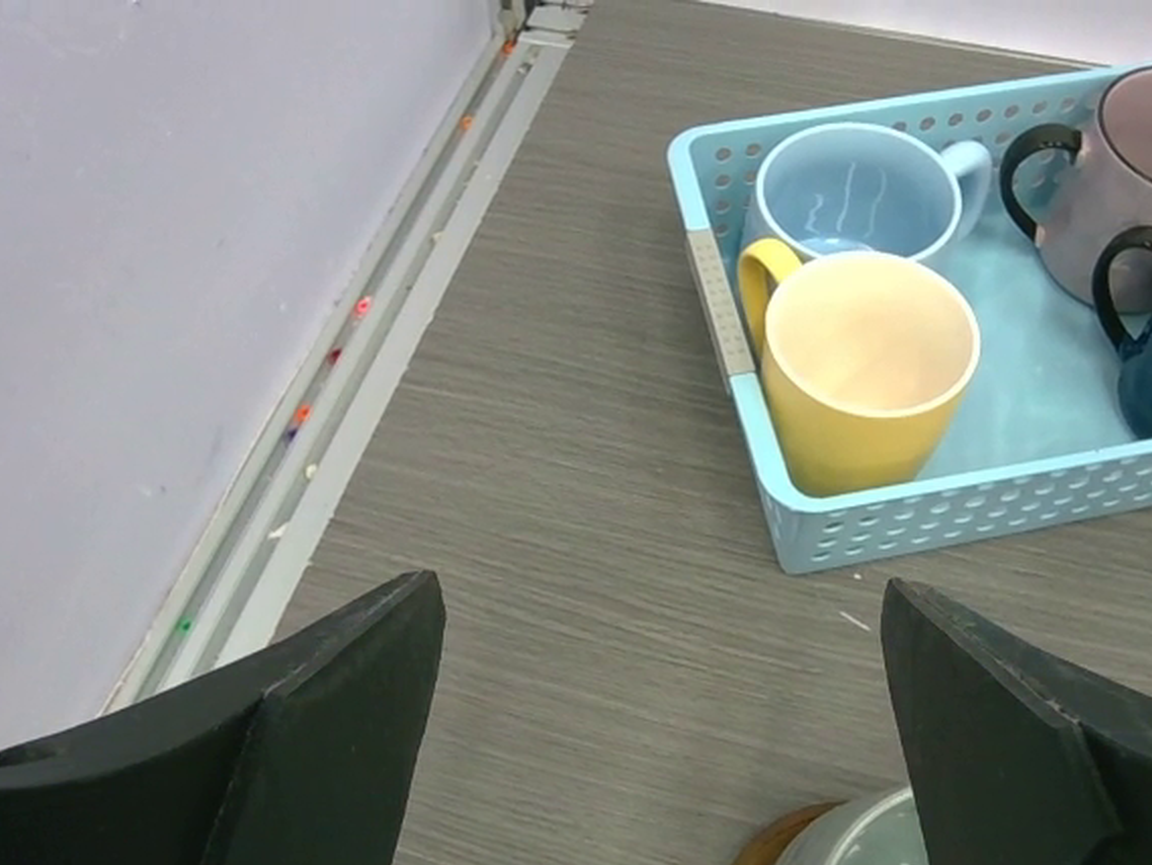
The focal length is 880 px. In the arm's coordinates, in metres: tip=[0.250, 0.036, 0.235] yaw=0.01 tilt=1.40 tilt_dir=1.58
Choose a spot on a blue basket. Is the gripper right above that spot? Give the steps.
Blue basket: pixel (1041, 464)
Where the gripper would land: (673, 823)
Error right in the image ≈ 0.138 m
Error up in the image ≈ 0.110 m
Image right, in the arm's axes = (cos(yaw), sin(yaw)) = (cos(0.01), sin(0.01)) = (1.000, 0.010)
Image up, in the arm's axes = (-sin(yaw), cos(yaw)) = (-0.010, 1.000)
Move = error right · image right + error up · image up = 0.138 · (1.000, 0.010) + 0.110 · (-0.010, 1.000) = (0.137, 0.111) m
Target = tip + move = (0.250, 0.036) + (0.137, 0.111) = (0.387, 0.147) m
Length of the move = √(0.137² + 0.111²) = 0.176 m
Lined up (within 0.02 m)? 0.176 ≥ 0.02, so no
